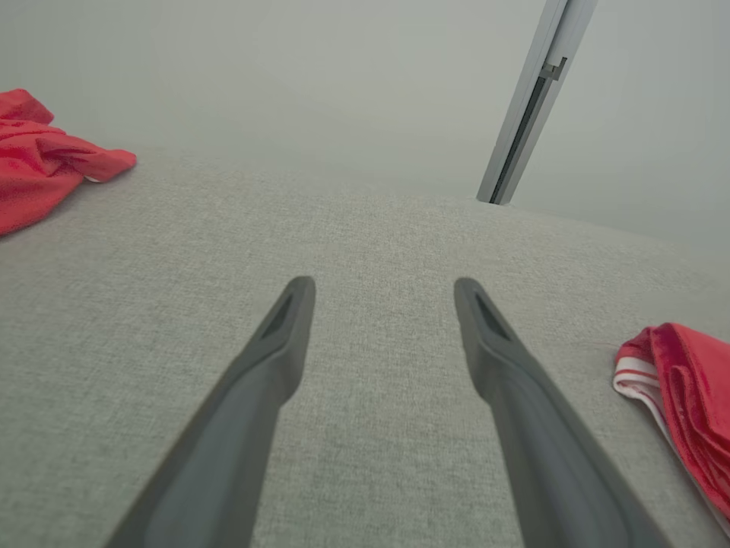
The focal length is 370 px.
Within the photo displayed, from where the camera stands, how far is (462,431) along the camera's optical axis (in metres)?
0.168

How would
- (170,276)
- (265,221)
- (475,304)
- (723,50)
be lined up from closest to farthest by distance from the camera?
(475,304) → (170,276) → (265,221) → (723,50)

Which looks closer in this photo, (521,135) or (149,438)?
(149,438)

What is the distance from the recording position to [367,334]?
8.10 inches

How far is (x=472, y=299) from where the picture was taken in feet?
0.301

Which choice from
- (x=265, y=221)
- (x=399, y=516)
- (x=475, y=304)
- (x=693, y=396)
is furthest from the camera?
(x=265, y=221)

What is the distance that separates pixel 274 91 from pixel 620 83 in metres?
0.561

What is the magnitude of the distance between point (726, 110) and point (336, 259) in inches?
29.30

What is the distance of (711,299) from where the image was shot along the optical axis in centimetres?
28.1

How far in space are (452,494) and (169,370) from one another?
0.440 feet

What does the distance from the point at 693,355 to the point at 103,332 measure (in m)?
0.290

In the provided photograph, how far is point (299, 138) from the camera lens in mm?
655

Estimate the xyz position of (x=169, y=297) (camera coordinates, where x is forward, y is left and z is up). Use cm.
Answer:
(21.2, 10.6, -1.3)

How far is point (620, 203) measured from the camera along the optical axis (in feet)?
2.214

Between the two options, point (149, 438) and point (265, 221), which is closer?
point (149, 438)

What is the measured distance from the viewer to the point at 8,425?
0.151 m

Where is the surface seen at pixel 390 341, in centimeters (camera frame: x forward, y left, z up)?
(20.4, -1.4, -3.7)

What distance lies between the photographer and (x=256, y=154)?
0.674 m

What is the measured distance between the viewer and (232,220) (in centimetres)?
28.2

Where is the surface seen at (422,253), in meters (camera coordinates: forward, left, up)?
(0.274, -0.043, 0.015)

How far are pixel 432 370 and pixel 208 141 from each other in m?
0.636

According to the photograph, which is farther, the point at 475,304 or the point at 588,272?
the point at 588,272

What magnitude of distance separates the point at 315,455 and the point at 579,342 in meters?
0.167
